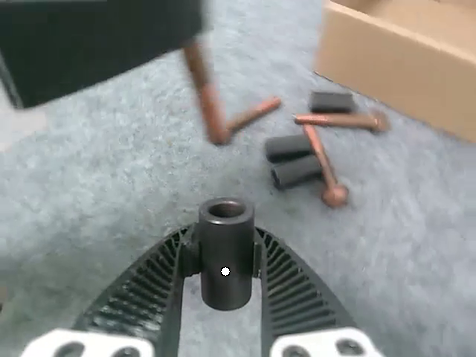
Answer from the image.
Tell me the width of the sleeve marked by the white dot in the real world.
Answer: 1.9 cm.
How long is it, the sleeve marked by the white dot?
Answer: 4.2 cm.
